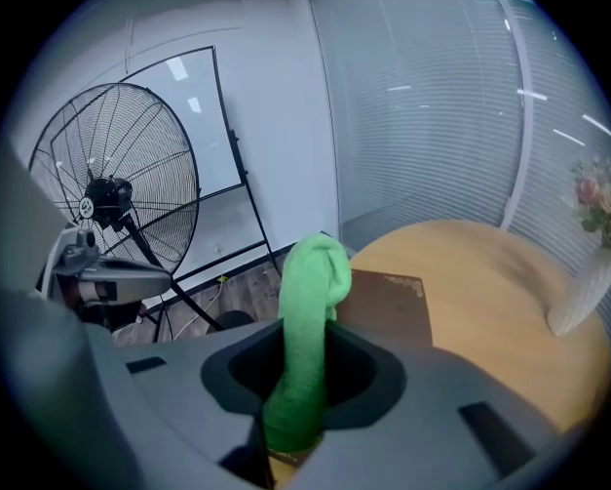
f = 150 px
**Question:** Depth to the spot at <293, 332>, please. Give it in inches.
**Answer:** around 3.3 inches

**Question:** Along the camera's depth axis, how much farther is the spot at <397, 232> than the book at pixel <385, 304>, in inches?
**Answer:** around 7.3 inches

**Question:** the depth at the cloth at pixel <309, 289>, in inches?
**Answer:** around 3.8 inches

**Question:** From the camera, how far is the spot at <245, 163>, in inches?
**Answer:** around 40.0 inches

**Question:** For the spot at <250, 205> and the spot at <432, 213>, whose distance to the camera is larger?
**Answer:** the spot at <250, 205>

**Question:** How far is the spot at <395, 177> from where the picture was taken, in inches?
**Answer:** around 27.3 inches

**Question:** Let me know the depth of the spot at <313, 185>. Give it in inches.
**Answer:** around 54.5 inches

